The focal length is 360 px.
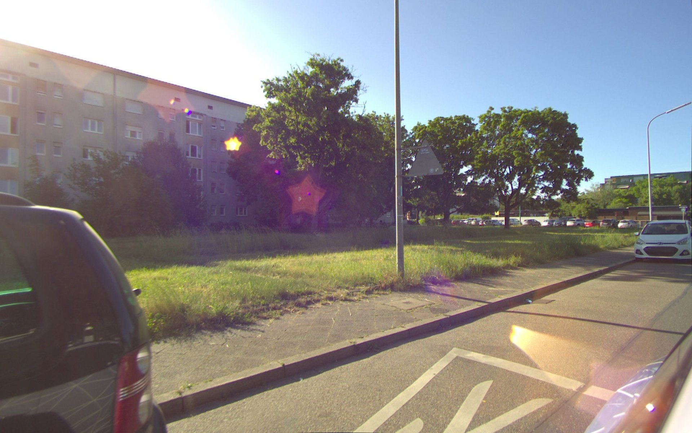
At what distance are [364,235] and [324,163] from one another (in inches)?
365

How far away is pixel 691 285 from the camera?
8.06 meters

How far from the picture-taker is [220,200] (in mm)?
45377

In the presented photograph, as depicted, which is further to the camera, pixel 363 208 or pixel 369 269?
pixel 363 208

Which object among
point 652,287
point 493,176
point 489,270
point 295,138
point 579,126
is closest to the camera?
point 652,287

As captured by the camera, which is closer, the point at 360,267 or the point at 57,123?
the point at 360,267

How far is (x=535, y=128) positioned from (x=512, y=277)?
109ft

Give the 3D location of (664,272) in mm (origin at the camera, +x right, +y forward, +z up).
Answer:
(8939, 9907, -1604)

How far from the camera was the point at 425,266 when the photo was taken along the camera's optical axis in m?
8.46

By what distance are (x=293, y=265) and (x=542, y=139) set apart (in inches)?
1388

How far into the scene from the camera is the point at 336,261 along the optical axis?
10441mm

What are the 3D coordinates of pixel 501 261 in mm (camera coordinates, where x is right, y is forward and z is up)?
(4769, 10661, -1390)

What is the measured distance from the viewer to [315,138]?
22.5 meters

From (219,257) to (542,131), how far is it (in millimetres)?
34022

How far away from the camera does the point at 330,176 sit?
76.0ft

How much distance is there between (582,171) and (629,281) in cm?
3371

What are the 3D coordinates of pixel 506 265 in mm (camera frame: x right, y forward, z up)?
(4887, 10607, -1525)

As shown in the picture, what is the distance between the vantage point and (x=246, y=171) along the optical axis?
1440 inches

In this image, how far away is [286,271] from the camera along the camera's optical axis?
8595 mm

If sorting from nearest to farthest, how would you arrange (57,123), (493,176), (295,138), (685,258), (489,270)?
(489,270), (685,258), (295,138), (57,123), (493,176)

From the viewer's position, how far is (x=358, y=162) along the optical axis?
26.4 meters

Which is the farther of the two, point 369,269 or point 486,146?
point 486,146

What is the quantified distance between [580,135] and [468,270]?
35.0 metres
